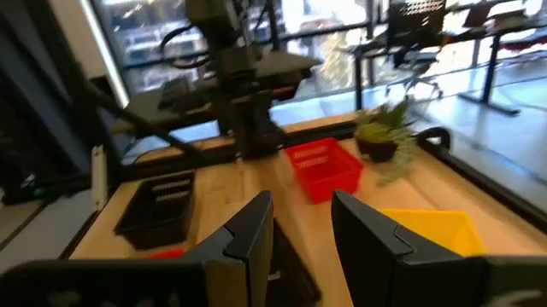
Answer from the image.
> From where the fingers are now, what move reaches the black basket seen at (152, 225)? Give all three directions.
left 20.7 cm; down 19.9 cm; forward 26.8 cm
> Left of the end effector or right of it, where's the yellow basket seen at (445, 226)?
right
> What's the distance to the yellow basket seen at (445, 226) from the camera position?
35.9 cm
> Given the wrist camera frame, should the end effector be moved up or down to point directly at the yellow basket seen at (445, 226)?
down
